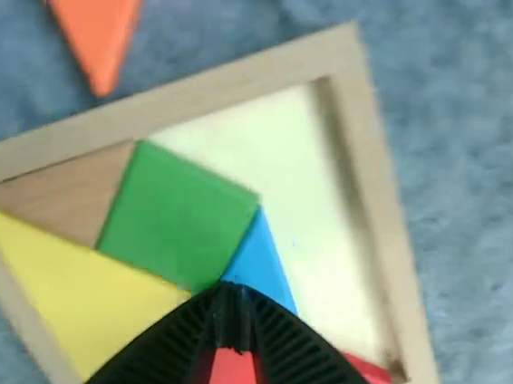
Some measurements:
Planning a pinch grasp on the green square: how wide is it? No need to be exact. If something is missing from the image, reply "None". Somewhere near 35 millimetres.
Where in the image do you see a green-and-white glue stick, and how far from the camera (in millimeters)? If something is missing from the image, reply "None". None
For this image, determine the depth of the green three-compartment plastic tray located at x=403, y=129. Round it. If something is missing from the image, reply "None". None
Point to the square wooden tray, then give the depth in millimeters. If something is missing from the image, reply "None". x=187, y=86, 98 millimetres
